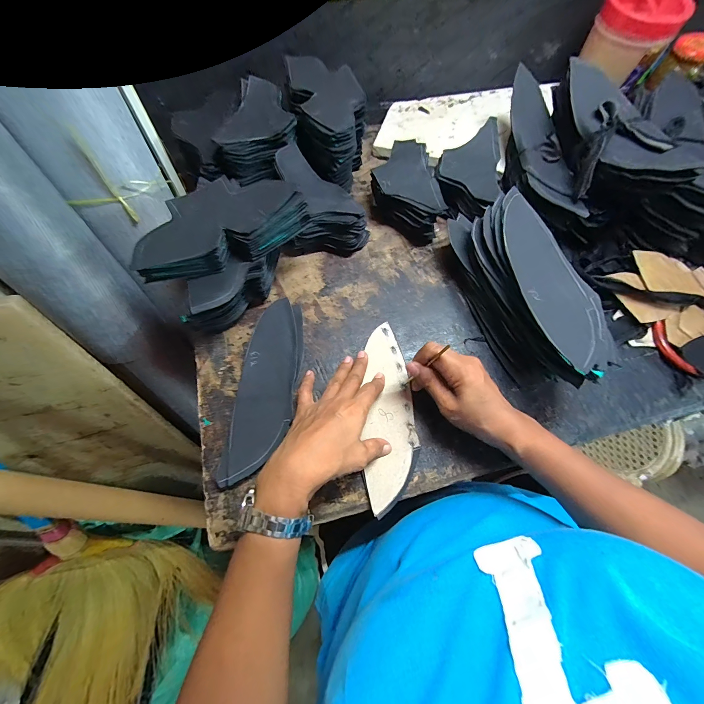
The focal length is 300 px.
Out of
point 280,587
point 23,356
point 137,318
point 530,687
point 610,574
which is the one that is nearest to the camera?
point 530,687

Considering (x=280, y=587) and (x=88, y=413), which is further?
(x=88, y=413)

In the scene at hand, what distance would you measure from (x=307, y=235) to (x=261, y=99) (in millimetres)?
214

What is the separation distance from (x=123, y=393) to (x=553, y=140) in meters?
0.730

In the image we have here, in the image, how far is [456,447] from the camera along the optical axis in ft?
1.121

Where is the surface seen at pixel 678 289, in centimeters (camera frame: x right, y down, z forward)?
(44.0, -8.4, 40.3)

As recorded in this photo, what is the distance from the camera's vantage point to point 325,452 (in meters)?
0.257

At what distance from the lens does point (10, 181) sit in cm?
29.0

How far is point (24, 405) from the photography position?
41.5 cm

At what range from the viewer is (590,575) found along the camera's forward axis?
17.7 centimetres

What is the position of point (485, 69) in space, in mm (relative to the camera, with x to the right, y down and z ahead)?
(251, -534, 565)

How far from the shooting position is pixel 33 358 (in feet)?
1.182

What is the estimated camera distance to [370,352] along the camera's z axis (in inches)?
15.09

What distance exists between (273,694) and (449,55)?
859mm

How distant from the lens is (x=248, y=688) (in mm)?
205

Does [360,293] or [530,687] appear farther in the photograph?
[360,293]

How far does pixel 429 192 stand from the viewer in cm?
42.1

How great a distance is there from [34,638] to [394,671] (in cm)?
83.9

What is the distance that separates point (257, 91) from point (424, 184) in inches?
10.93

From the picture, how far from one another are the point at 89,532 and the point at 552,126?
3.259 feet

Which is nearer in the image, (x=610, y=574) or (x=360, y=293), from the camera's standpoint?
(x=610, y=574)

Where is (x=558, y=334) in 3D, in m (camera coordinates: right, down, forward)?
(0.203, -0.017, 0.294)

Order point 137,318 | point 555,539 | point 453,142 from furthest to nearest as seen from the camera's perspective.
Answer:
point 453,142 → point 137,318 → point 555,539
